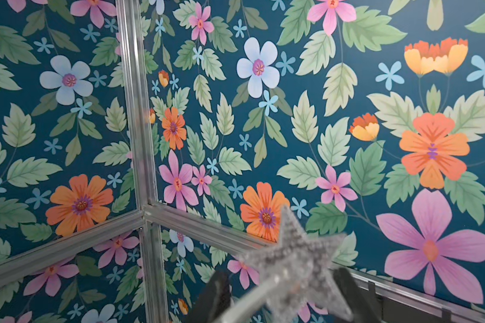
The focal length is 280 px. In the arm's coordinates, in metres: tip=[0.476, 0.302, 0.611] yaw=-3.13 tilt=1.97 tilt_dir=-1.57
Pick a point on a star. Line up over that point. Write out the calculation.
Star: pixel (303, 254)
Going straight down, the gripper lands at: (274, 283)
Gap right in the picture ~ 0.010 m
Gap up in the picture ~ -0.005 m, ignoring height (the point only appears above the landing spot because of the viewpoint)
Picture right, in the arm's axes = (cos(yaw), sin(yaw)) = (cos(-3.13), sin(-3.13)) = (-1.000, -0.012)
Picture up, in the arm's axes = (-sin(yaw), cos(yaw)) = (0.012, -1.000)
Move = gap right * picture right + gap up * picture up = 0.010 * (-1.000, -0.012) + (-0.005) * (0.012, -1.000) = (-0.010, 0.005) m
New position = tip + move = (0.476, 0.302) + (-0.010, 0.005) = (0.466, 0.307) m
Length of the move = sqrt((-0.010)**2 + 0.005**2) = 0.011 m
Already lined up (within 0.02 m)? 0.011 < 0.02, so yes
